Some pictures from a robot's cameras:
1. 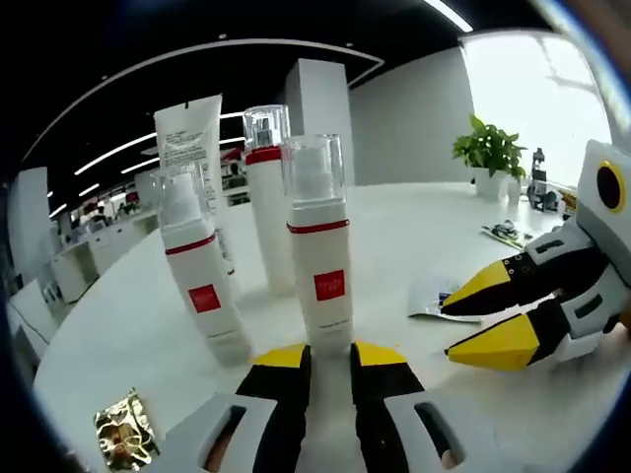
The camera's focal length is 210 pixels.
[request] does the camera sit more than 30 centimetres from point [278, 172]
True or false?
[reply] False.
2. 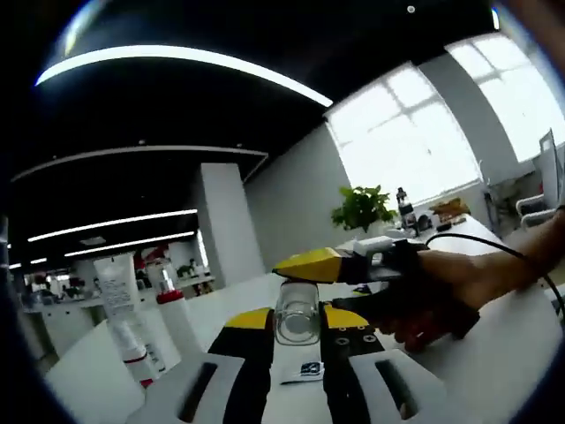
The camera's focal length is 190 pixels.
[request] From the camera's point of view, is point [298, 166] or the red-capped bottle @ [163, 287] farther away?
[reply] Point [298, 166].
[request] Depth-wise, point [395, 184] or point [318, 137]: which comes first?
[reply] Point [395, 184].
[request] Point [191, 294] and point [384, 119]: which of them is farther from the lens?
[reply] Point [191, 294].
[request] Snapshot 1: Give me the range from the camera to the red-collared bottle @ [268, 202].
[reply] Roughly 15.8 centimetres.
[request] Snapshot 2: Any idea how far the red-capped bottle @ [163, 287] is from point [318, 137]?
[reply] Roughly 300.7 centimetres.
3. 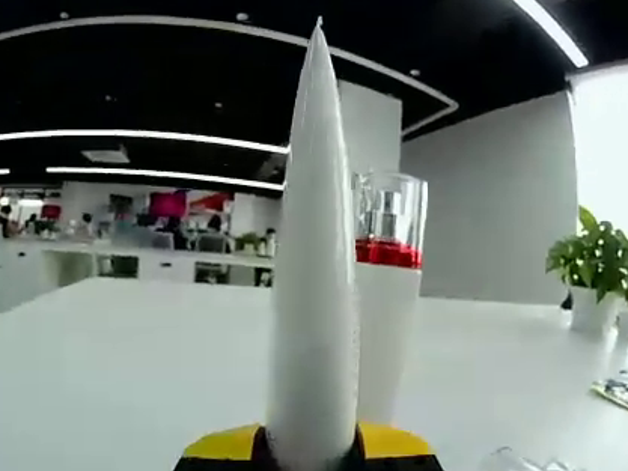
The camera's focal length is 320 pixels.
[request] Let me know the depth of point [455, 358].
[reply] Roughly 38.2 centimetres.
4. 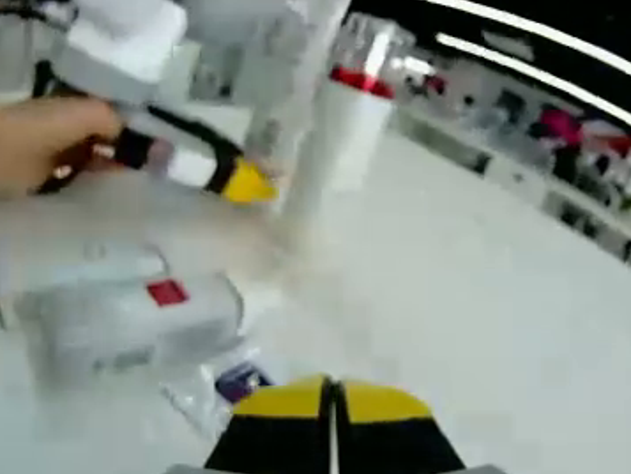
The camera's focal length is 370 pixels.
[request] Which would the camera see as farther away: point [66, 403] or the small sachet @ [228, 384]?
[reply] The small sachet @ [228, 384].
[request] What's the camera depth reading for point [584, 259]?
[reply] Roughly 54.8 centimetres.
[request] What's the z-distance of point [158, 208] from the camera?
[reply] Roughly 25.9 centimetres.
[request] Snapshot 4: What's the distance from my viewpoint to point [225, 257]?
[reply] Roughly 23.5 centimetres.
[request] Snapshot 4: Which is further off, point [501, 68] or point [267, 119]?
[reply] Point [501, 68].
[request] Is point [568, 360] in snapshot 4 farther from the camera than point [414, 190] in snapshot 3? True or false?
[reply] True.
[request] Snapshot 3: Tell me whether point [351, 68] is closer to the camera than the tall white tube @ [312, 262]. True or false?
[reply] False.
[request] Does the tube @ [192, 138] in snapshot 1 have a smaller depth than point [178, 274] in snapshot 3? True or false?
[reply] True.
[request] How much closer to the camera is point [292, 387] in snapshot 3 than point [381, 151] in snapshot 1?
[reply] 285.4 centimetres.
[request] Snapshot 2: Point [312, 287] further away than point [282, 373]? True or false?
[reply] False.
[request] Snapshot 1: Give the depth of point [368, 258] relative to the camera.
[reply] Roughly 24.7 centimetres.
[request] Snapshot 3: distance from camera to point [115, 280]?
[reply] Roughly 70.3 centimetres.
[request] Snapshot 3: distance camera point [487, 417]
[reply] Roughly 21.2 centimetres.
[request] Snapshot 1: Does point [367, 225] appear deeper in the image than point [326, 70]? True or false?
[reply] False.
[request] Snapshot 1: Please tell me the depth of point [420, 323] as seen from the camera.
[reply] Roughly 13.8 centimetres.
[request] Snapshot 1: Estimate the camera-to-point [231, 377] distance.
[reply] Roughly 10.4 centimetres.
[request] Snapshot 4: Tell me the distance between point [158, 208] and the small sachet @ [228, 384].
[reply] Roughly 16.1 centimetres.
